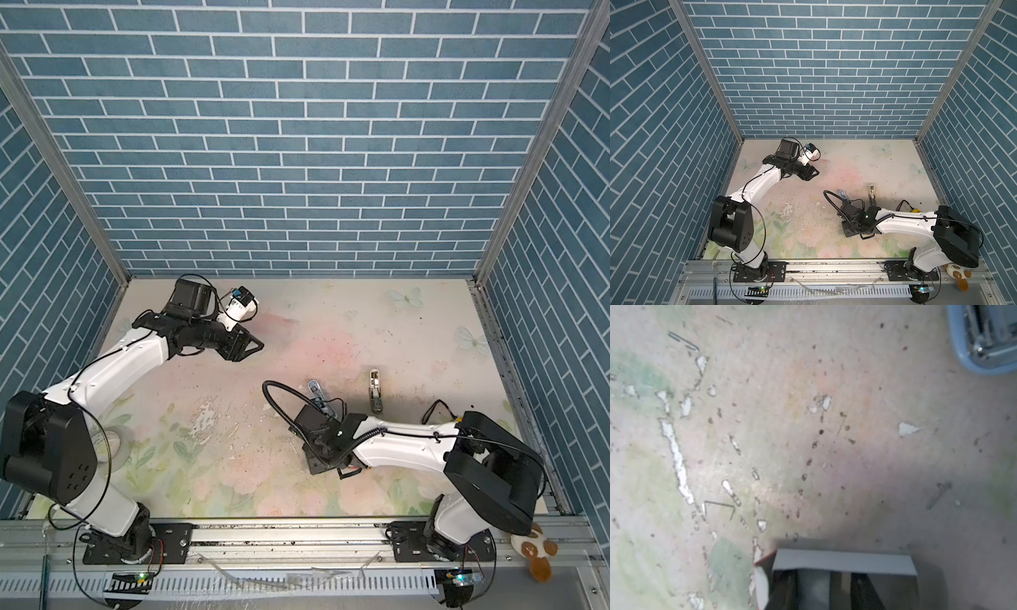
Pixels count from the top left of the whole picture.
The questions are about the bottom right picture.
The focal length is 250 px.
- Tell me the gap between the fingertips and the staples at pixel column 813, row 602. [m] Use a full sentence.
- The Euclidean distance from the gripper fingertips to the staples at pixel column 813, row 602 is 0.007 m.
